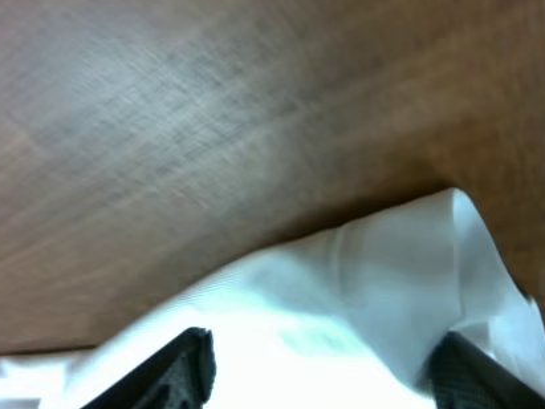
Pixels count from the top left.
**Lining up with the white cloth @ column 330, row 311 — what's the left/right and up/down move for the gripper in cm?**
right: 0.2, up: 0.4

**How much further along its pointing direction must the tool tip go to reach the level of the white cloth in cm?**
0.7

